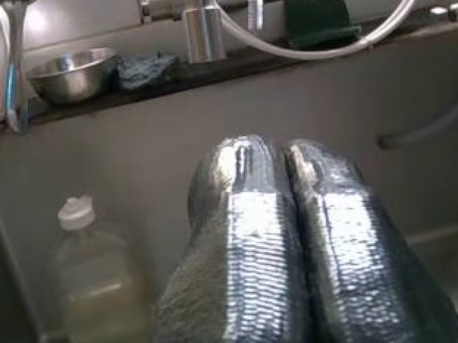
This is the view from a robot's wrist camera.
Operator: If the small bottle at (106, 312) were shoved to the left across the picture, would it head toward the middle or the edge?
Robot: the edge
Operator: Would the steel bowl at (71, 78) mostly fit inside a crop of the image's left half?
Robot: yes
